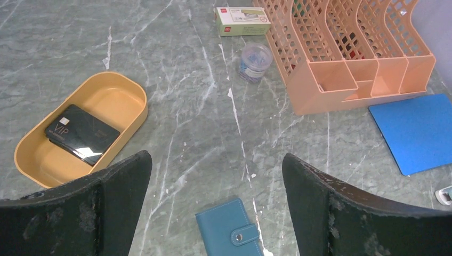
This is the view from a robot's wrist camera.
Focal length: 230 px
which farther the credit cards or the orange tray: the orange tray
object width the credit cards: 0.061 m
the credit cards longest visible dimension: 0.089 m
